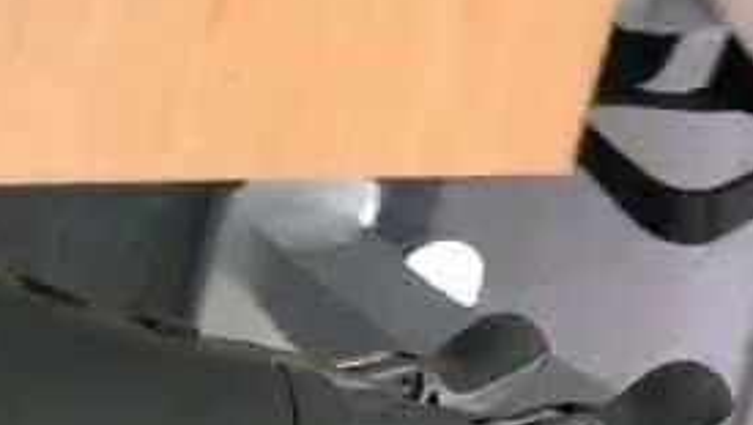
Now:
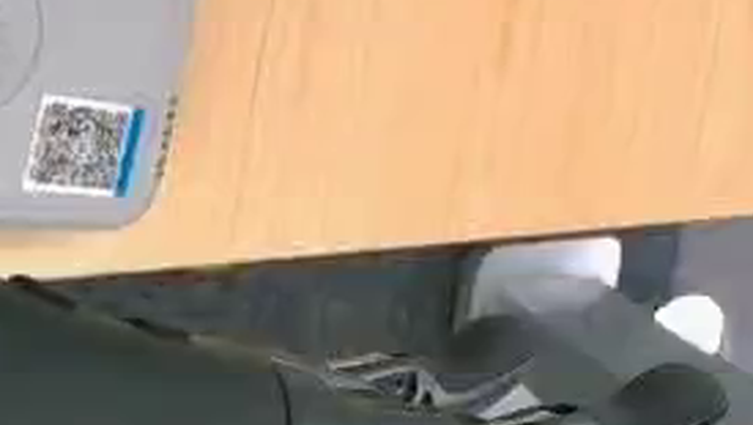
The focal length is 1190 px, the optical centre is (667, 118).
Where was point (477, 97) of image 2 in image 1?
[188, 55]
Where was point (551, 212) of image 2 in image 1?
[260, 159]
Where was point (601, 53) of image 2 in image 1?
[313, 24]
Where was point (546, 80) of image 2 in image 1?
[257, 45]
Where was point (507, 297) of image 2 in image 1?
[259, 232]
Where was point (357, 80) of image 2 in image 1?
[70, 33]
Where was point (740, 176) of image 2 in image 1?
[445, 141]
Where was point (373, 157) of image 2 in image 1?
[82, 101]
